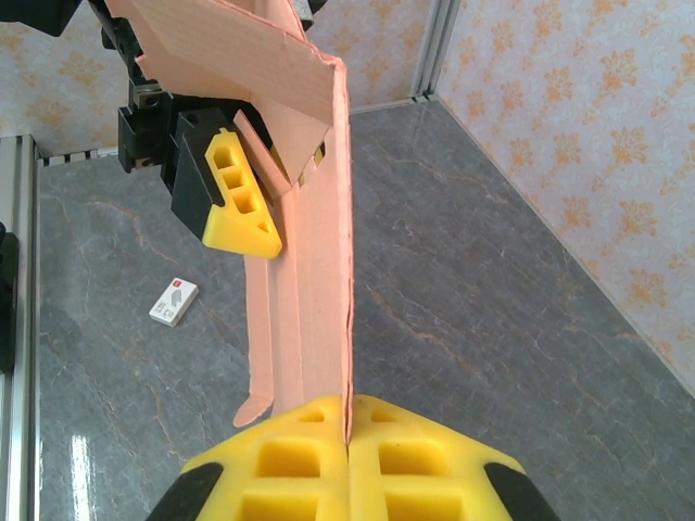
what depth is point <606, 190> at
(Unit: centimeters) 58.4 cm
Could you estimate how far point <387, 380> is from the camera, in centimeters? 49.1 cm
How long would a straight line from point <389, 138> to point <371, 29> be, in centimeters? 20.5 cm
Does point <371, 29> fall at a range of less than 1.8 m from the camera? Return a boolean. True
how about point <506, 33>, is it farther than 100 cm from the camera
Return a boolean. False
